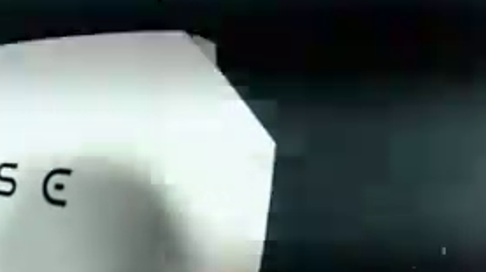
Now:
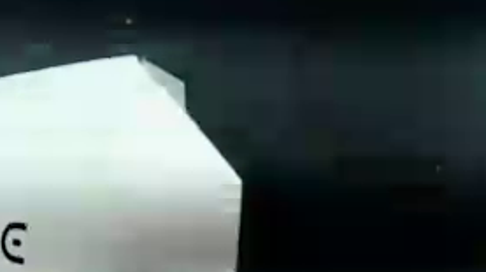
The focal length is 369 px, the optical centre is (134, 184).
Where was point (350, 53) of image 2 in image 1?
[359, 55]
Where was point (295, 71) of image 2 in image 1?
[311, 63]
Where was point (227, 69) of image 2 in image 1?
[252, 53]
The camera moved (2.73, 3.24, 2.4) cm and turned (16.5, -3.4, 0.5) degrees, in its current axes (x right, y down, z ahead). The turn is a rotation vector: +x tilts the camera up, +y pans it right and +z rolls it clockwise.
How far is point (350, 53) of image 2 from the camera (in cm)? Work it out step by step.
Match in image 1: (359, 55)
Lens distortion: too large to triangulate
Depth ≈ 12.1 cm
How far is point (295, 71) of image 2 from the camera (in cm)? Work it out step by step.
Match in image 1: (311, 63)
Lens distortion: too large to triangulate
Depth ≈ 13.2 cm
